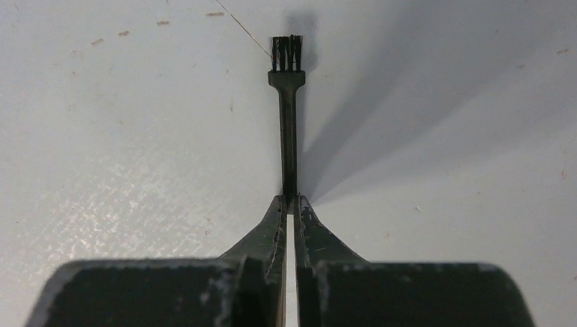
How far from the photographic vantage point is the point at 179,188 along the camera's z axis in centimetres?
14.8

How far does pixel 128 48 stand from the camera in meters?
0.12

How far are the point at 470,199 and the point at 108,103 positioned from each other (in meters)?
0.16

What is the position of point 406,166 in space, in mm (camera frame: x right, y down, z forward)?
(52, 1, 141)

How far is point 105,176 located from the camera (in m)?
0.15

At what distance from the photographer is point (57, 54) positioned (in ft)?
0.40

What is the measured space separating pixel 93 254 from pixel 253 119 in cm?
11.6

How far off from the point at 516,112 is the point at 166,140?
0.15 metres

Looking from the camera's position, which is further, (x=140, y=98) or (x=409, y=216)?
(x=409, y=216)

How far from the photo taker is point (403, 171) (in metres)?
0.14

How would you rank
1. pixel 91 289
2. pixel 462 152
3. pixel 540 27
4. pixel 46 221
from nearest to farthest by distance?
pixel 91 289 → pixel 540 27 → pixel 462 152 → pixel 46 221

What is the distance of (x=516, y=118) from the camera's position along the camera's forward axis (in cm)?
13.0

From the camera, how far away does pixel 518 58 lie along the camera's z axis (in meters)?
0.12

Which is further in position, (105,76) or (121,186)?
(121,186)

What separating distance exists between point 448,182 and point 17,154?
0.19 m

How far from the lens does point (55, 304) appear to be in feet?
0.10

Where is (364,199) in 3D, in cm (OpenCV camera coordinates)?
(3.5, 1.7, 14.9)

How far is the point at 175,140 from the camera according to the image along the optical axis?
0.14 metres

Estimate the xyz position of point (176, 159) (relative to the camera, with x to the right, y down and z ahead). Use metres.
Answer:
(-0.049, -0.002, 0.141)

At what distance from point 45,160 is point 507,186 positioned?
0.21 metres

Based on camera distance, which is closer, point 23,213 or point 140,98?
point 140,98

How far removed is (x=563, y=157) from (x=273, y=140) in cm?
12.7

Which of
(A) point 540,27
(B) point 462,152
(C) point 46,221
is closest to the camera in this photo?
(A) point 540,27
